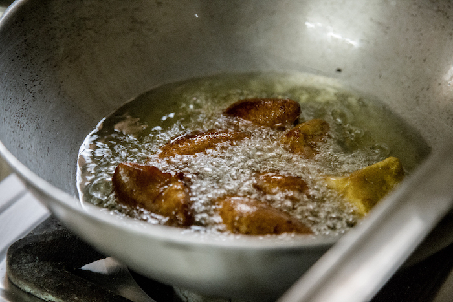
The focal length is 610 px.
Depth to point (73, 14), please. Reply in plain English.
Around 595 mm.

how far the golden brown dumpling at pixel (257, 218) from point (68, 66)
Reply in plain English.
Looks like 273 mm.

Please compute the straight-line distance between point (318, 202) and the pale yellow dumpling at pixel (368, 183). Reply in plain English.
41 mm or so.

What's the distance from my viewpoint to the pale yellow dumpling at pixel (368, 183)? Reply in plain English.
Roughly 474 mm.

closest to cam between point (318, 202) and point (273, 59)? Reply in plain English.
The nearer one is point (318, 202).

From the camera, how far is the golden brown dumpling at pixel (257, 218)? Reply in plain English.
Around 426 mm.

